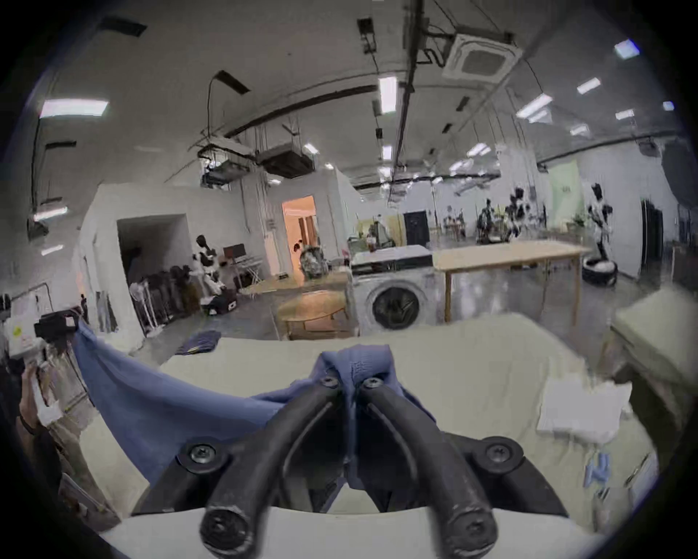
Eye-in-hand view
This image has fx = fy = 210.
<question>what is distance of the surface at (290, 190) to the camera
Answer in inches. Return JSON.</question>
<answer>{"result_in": 244.8}</answer>
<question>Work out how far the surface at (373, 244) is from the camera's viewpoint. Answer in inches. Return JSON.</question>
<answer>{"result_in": 75.5}</answer>
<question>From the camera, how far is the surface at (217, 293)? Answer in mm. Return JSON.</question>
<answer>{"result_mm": 3472}</answer>
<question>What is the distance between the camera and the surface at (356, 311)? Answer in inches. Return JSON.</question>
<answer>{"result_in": 60.6}</answer>
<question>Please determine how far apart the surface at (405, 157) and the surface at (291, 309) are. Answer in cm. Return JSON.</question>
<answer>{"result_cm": 767.6}</answer>
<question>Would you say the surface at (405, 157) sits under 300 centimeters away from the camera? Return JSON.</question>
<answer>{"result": false}</answer>
